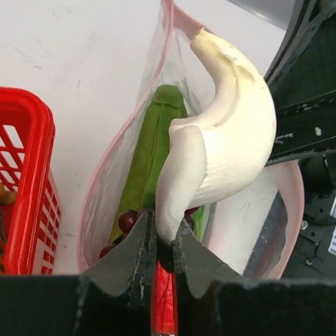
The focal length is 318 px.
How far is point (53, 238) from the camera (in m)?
0.383
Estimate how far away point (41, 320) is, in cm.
3.0
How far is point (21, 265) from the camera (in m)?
0.188
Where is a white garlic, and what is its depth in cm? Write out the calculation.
Position in the image: (228, 133)
Edge pixels: (169, 129), (272, 147)
Apparent size = sqrt((272 - 169)^2 + (147 - 129)^2) = 105 px
Physical size: about 4.3 cm
Distance = focal length * physical size / apparent size = 318 * 4.3 / 105 = 13.0 cm
